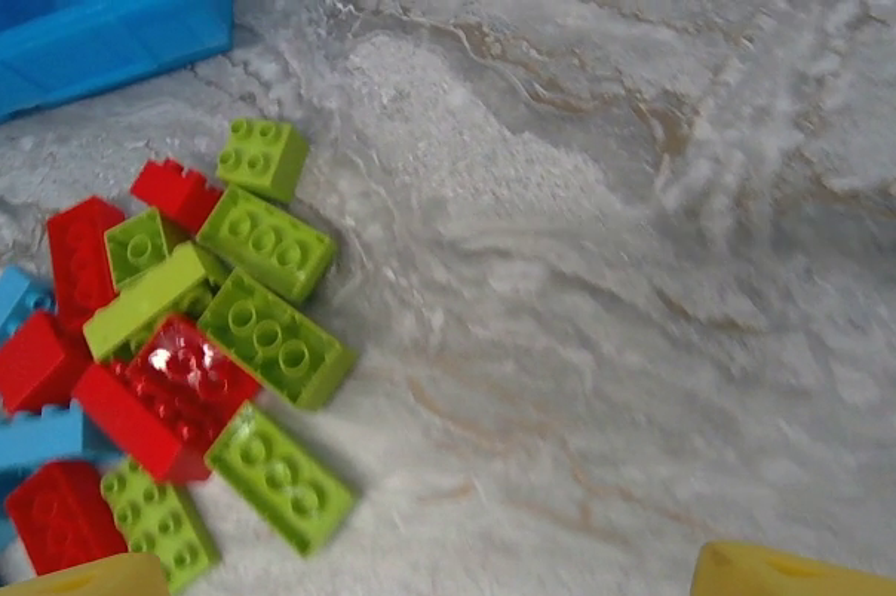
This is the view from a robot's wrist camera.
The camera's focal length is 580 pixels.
[request] Which side edge of the image, left or right, would the green brick at pixel column 282, row 476 reach if pushed sideways along the longest route out?
[A] right [B] left
[reply] A
[request] Reading the photo left to right like a line of English text, do you come to the red brick at pixel column 169, row 393 after or before the photo's centre?
[A] after [B] before
[reply] B
